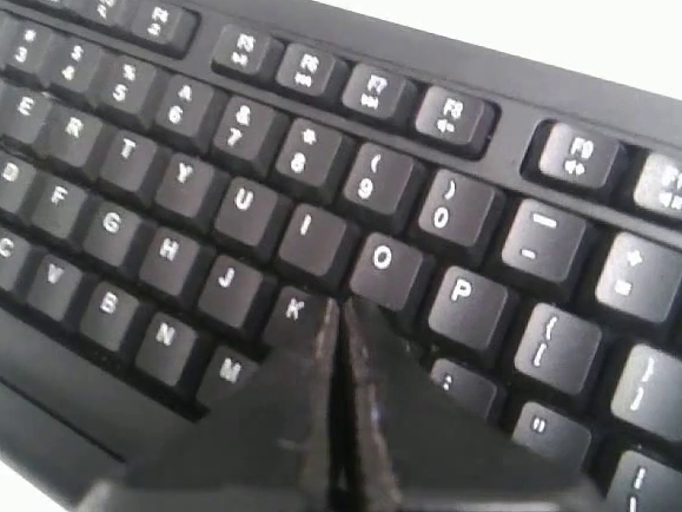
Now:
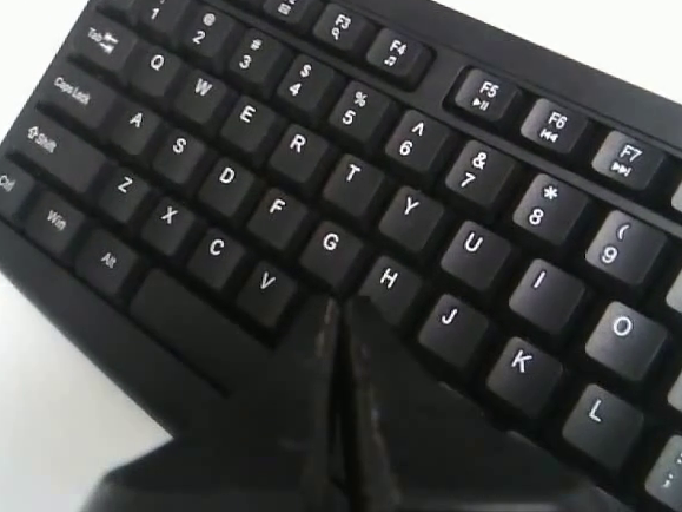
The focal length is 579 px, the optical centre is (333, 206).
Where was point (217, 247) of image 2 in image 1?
[5, 247]
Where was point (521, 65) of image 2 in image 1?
[279, 19]
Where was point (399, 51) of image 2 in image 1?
[165, 22]
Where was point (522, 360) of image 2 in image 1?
[294, 308]
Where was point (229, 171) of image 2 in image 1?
[13, 168]
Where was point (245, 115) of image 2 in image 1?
[26, 109]
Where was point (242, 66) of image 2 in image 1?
[21, 62]
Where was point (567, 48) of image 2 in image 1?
[344, 3]
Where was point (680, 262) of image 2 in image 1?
[430, 185]
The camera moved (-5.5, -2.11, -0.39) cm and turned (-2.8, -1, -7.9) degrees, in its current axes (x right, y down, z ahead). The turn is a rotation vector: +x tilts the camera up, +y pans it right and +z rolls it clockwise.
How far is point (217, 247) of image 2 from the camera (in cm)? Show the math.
Same point in image 1: (5, 247)
Lens distortion: small
With the camera's turn undone = (5, 247) rotated by (2.8, 1, 7.9) degrees = (18, 174)
Parallax in x = 18 − 217 = -199 px
Pixels from centre = 18 − 333 = -315 px
Depth = (focal length × move right − pixels from centre × move ahead) / parallax = (579 × (-5.5) − (-315) × (-0.39)) / (-199) = (-3184.5 − 122.85) / (-199) = -3307.35 / (-199) = 16.6 cm
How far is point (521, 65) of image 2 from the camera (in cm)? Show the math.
Same point in image 1: (279, 19)
Lens distortion: small
With the camera's turn undone = (279, 19) rotated by (2.8, 1, 7.9) degrees = (317, -18)
Parallax in x = 317 − 521 = -204 px
Pixels from centre = 317 − 333 = -16 px
Depth = (focal length × move right − pixels from centre × move ahead) / parallax = (579 × (-5.5) − (-16) × (-0.39)) / (-204) = (-3184.5 − 6.24) / (-204) = -3190.74 / (-204) = 15.6 cm
